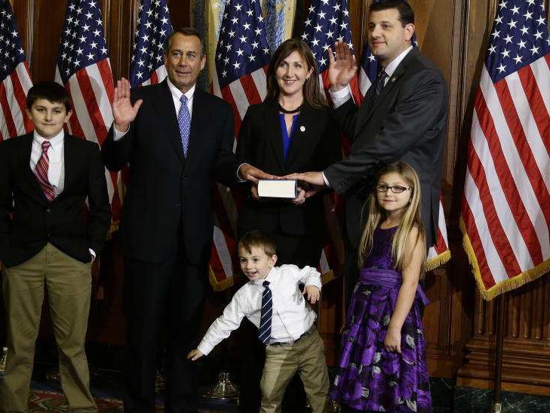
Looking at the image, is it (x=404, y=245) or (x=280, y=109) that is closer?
(x=404, y=245)

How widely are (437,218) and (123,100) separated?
1.67 m

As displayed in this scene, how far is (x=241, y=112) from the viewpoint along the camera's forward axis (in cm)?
457

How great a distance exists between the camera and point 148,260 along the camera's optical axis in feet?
11.9

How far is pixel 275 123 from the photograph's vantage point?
380 centimetres

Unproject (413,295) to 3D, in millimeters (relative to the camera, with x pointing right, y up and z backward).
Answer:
(614, -396, -3212)

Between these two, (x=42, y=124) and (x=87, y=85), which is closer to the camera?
(x=42, y=124)

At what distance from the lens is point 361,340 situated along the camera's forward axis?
10.8 feet

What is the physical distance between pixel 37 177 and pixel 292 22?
2081mm

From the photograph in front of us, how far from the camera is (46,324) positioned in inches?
206

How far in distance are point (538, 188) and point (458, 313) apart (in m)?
0.96

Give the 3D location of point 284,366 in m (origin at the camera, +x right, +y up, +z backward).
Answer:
(0.04, -0.79, -3.53)

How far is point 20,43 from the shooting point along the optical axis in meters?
4.94

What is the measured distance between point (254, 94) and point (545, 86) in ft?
5.64

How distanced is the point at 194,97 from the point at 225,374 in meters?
1.83

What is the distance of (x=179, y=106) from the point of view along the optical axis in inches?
149

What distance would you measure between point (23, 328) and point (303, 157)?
166cm

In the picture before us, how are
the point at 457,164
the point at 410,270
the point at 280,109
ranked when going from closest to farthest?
1. the point at 410,270
2. the point at 280,109
3. the point at 457,164

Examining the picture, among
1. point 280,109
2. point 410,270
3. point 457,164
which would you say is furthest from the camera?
point 457,164

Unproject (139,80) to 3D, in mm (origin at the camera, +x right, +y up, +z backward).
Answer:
(-902, 837, -4746)

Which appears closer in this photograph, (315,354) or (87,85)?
(315,354)

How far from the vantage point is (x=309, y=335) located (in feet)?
11.8

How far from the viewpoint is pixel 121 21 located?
5.05 metres
